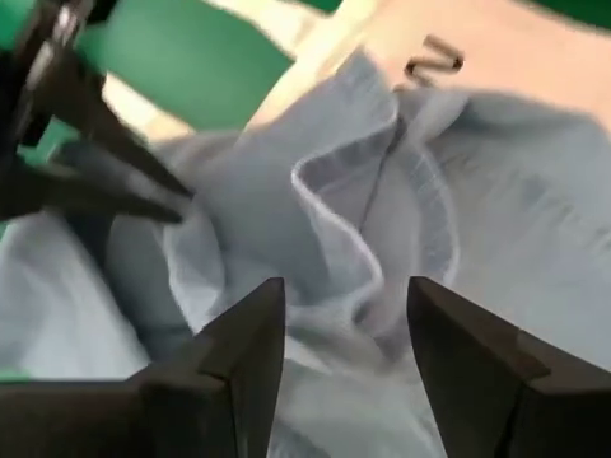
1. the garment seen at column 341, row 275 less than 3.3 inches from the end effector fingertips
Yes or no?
No
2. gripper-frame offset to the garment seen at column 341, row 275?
0.3 inches to the right; 1.7 inches down; 4.0 inches forward
